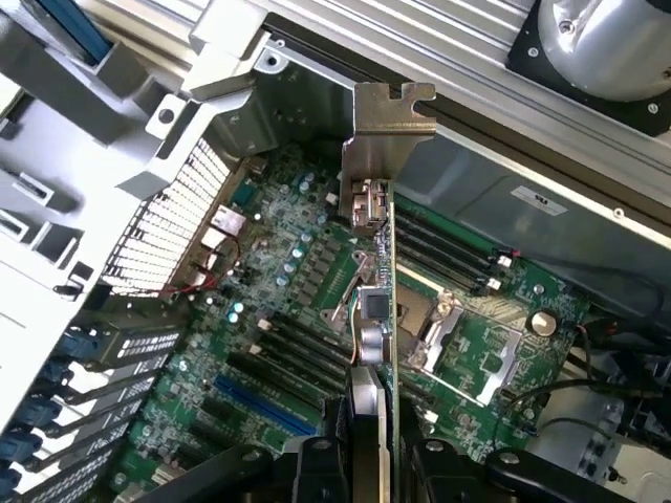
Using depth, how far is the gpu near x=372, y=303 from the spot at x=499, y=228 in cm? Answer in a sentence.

A straight line from the gpu near x=372, y=303 to the spot at x=499, y=228 would be 21.4 cm long.

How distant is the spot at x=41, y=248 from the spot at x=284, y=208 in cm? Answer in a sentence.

As the crow flies, the spot at x=284, y=208 to the spot at x=41, y=248 is 20.1 cm.

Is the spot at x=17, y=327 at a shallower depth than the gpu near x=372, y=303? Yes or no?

no

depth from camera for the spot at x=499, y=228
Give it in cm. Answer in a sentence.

Along the camera's viewing axis, the spot at x=499, y=228 is 31.2 cm out.

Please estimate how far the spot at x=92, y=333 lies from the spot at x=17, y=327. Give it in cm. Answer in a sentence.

The actual distance between the spot at x=92, y=333 and the spot at x=17, y=327 is close to 20.0 cm.

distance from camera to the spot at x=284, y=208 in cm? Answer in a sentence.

Measured from the camera, the spot at x=284, y=208 is 35.5 cm away.

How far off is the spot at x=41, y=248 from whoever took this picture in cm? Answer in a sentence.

The depth of the spot at x=41, y=248 is 33.3 cm.

